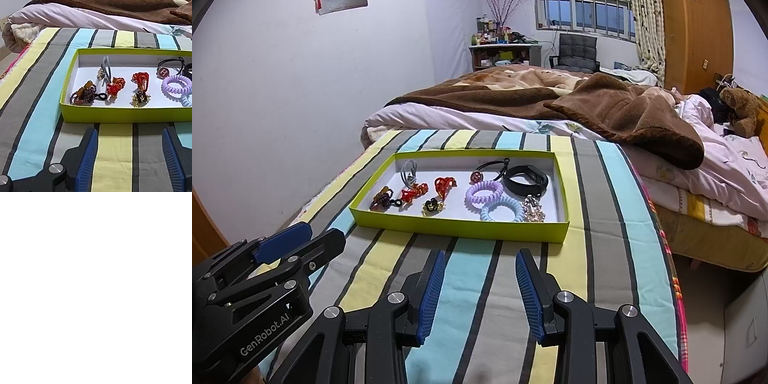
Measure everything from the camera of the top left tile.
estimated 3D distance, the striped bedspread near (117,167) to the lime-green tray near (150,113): 3.2 inches
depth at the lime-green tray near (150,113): 9.3 inches
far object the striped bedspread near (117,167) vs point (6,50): Point (6,50)
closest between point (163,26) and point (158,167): Point (158,167)
